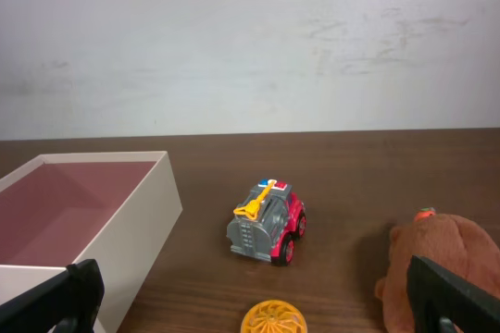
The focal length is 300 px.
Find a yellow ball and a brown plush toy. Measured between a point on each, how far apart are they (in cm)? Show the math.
Yellow ball: pixel (275, 318), depth ≈ 23.9 cm
Brown plush toy: pixel (458, 264), depth ≈ 20.3 cm
Gap across the image ≈ 13.4 cm
Depth gap = 23.9 - 20.3 = 3.6 cm
Total distance = sqrt(gap across the image^2 + depth gap^2) = sqrt(13.4^2 + 3.6^2) = 13.9 cm
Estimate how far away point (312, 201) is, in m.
0.408
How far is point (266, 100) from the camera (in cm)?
60.6
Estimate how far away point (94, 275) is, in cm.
9.2
